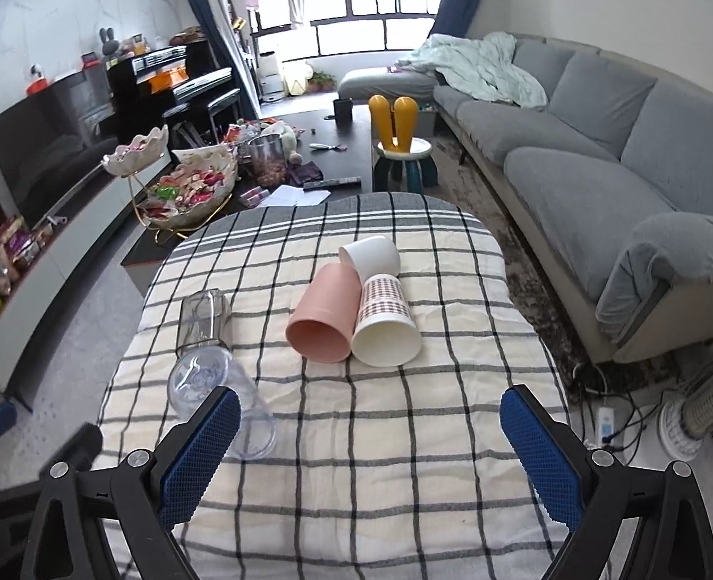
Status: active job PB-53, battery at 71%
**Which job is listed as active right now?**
The active job is PB-53.

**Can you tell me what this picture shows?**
A two-fingered gripper faces a cloth-covered table holding several cups and clear containers, in a living room with a grey sofa, a television and a large window.

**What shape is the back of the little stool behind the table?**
Two upright rabbit ears

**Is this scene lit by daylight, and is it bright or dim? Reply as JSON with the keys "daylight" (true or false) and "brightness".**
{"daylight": true, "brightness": "bright"}

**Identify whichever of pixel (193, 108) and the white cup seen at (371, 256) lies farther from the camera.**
pixel (193, 108)

